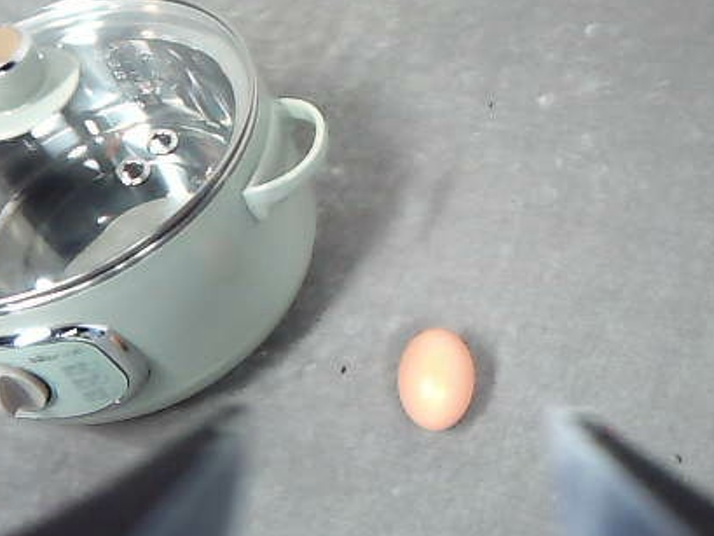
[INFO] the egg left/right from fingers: right 1.3 centimetres
